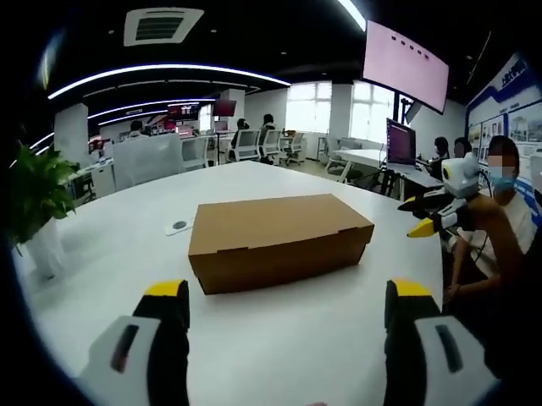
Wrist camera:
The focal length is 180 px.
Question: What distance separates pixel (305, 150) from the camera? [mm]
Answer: 5088 millimetres or so.

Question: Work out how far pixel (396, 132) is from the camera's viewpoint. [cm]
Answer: 72.2 centimetres or so.

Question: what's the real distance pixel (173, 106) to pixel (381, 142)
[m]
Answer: I'd say 4.935 metres.

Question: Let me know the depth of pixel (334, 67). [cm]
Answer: 346.7 centimetres from the camera.

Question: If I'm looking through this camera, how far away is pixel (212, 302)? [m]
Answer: Roughly 0.228 metres from the viewpoint.

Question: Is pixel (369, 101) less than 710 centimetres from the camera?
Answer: Yes

